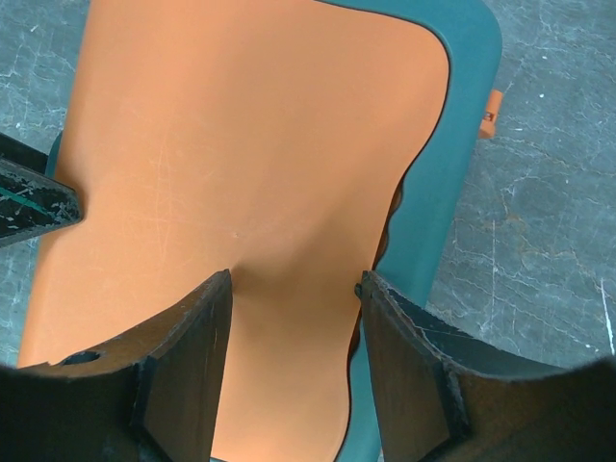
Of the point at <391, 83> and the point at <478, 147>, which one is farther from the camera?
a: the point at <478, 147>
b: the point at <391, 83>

a

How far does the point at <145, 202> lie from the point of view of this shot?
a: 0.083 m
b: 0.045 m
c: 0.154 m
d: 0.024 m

c

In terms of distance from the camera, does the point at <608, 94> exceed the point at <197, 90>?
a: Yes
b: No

a

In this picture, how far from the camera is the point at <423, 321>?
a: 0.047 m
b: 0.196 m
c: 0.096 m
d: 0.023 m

c

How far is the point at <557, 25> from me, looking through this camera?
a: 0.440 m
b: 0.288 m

b

